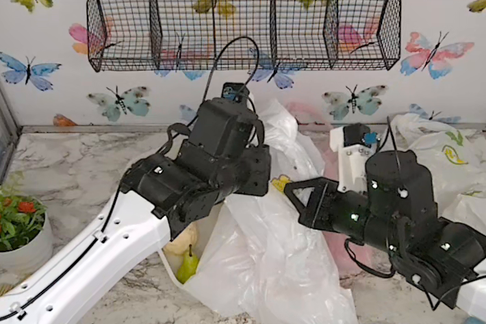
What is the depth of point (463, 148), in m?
1.087
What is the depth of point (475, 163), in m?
1.168
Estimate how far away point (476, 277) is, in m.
0.519
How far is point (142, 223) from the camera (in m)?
0.501
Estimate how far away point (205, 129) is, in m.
0.561
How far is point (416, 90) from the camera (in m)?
1.186
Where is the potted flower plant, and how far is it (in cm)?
(10, 233), 85.4 cm
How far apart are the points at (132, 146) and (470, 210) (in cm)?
73.0
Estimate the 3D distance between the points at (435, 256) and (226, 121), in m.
0.263
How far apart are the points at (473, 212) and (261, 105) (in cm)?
45.6
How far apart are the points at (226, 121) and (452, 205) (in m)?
0.571
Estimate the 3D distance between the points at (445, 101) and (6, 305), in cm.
106.9
